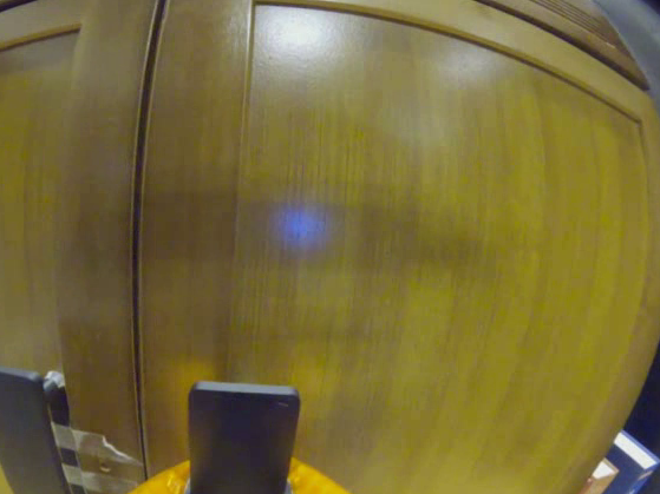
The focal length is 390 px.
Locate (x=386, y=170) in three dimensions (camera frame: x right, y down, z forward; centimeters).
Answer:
(2.0, -3.0, 12.6)

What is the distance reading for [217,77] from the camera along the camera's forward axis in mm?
112

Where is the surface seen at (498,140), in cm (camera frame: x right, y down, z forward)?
(6.8, -4.9, 13.4)

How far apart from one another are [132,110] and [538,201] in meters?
0.154

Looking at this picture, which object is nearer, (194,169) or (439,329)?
(194,169)

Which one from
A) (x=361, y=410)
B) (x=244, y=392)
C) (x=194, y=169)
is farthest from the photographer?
(x=361, y=410)

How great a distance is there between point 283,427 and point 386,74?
135 millimetres

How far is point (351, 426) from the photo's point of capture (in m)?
0.135

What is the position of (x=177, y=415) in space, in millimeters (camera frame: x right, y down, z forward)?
(-56, 72, 121)

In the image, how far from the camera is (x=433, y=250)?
132 mm

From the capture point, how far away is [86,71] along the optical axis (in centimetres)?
10.2

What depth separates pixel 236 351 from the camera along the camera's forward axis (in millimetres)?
122

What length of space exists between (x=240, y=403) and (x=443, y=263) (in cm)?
8.7

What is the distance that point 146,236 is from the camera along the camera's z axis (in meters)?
0.113

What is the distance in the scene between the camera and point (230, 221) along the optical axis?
0.118 m

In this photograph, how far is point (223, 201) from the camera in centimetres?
11.7

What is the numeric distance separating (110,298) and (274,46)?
0.116m

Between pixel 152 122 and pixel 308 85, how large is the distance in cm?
5.3

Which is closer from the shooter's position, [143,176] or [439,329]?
[143,176]

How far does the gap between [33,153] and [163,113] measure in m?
0.051

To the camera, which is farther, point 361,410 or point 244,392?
point 361,410

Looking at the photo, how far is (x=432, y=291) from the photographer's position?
133 millimetres

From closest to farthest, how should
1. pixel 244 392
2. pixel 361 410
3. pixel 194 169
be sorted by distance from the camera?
1. pixel 244 392
2. pixel 194 169
3. pixel 361 410
